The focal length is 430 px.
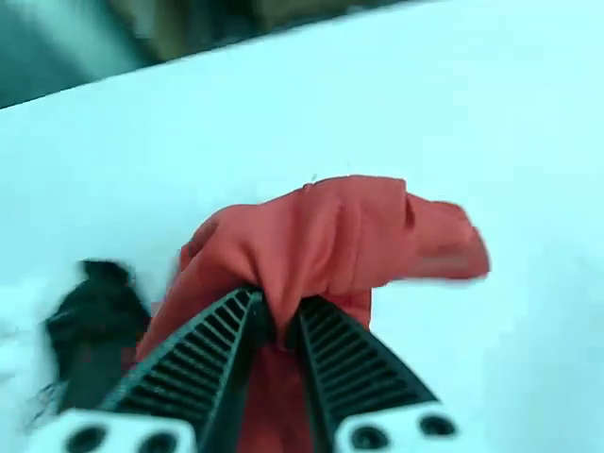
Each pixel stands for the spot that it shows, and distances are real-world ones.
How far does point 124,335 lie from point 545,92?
0.419m

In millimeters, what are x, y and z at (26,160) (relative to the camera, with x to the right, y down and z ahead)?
(-294, -71, 458)

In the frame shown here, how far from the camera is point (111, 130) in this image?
44.9 centimetres

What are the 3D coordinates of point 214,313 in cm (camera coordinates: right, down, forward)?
(-2.3, 2.3, 11.2)

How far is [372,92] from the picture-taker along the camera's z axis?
0.408m

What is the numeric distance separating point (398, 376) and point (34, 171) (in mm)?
481

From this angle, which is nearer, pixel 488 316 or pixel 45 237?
pixel 488 316

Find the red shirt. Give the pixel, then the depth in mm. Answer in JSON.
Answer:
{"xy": [330, 236], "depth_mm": 126}

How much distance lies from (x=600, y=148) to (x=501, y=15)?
6.43 inches

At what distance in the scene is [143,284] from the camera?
38.5 cm

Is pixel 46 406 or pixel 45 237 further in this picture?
pixel 45 237

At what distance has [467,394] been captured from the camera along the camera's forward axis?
313mm

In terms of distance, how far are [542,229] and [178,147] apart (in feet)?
1.097

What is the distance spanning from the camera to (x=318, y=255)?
12.3cm

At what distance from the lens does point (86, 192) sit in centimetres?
42.8

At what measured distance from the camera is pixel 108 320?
1.144ft

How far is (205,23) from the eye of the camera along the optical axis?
130.1 centimetres

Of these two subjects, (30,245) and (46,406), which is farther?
(30,245)
